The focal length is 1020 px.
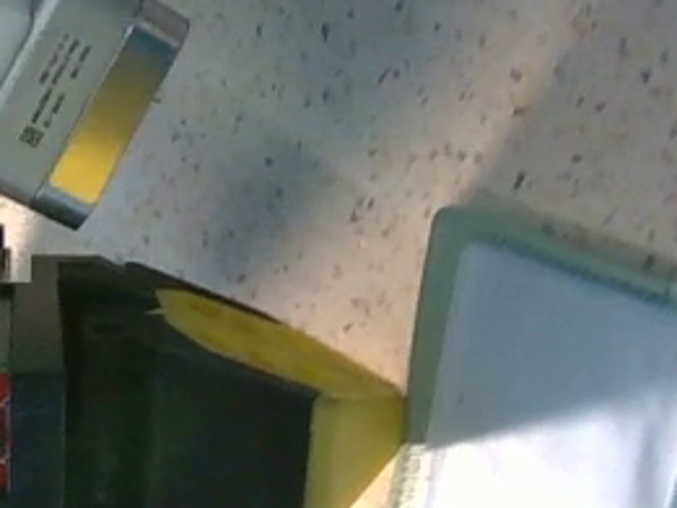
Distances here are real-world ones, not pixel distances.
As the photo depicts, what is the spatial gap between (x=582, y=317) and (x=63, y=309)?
0.102 meters

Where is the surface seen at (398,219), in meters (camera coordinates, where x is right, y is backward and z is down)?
(0.014, -0.240, -0.008)

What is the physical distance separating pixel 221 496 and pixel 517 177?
8.9 cm

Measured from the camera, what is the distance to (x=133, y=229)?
1.093 feet

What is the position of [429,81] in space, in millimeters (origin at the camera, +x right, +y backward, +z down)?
(21, -230, -39)

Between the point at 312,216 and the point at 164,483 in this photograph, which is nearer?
the point at 164,483

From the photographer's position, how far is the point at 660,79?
0.185 metres

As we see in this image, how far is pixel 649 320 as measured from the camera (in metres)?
0.180

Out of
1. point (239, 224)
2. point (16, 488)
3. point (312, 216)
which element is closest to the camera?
point (16, 488)

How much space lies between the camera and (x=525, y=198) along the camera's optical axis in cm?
21.1

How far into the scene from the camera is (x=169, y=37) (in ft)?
0.594

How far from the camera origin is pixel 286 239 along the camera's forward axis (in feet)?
0.893

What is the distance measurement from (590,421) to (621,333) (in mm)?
19

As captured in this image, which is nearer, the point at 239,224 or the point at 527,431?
the point at 527,431

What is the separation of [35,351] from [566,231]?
104 millimetres

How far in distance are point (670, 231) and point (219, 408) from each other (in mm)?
91

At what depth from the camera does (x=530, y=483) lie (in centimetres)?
20.0

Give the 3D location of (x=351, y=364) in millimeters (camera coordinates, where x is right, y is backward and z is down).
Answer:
(3, -238, 26)

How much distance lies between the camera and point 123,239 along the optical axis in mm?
339

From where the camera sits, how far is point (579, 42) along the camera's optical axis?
0.198 m

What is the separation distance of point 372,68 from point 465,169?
0.039 metres

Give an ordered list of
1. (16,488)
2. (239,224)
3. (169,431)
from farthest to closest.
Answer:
(239,224)
(169,431)
(16,488)
